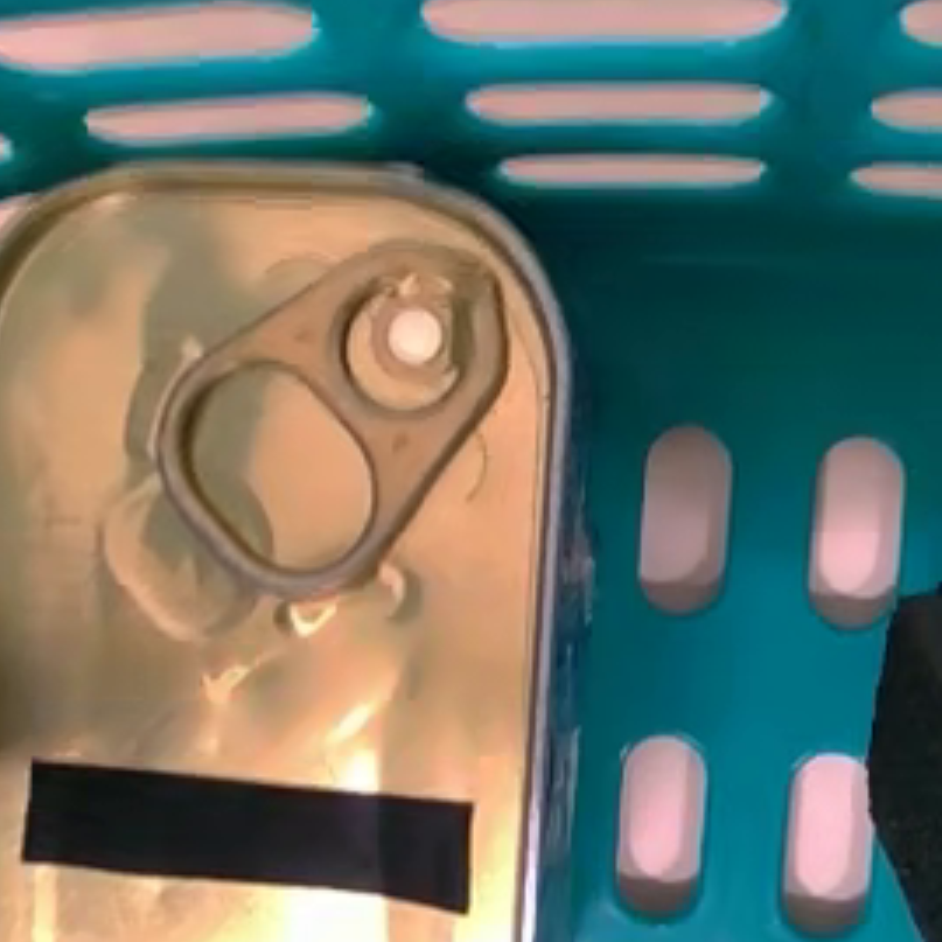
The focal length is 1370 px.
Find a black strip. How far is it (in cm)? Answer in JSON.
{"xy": [96, 814], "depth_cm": 12.6}
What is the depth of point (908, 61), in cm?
10.2
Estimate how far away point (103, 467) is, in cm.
12.4
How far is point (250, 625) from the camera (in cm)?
12.3
